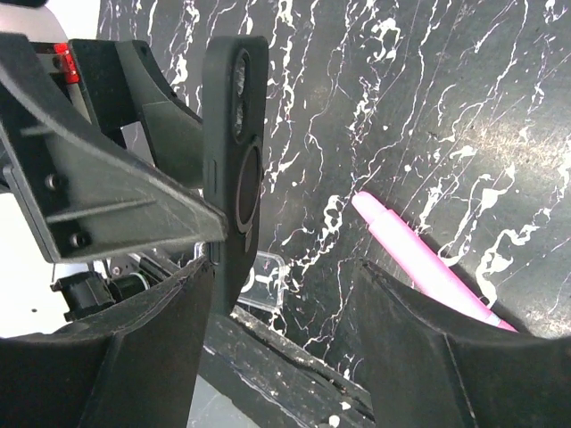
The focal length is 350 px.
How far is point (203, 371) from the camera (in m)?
0.547
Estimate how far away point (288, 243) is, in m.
0.445
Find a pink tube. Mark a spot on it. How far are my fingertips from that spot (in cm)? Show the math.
Where the fingertips would meet: pixel (282, 264), depth ≈ 14.9 cm
Pink tube: pixel (431, 275), depth ≈ 32.6 cm
Forward = object depth − fingertip depth = 32.6 − 14.9 = 17.7 cm
Right of the fingertips ≈ 13.8 cm
Down from the fingertips ≈ 3.5 cm
Straight-line distance = √(forward² + right² + down²) = √(17.7² + 13.8² + 3.5²) = 22.7 cm
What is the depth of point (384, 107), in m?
0.366
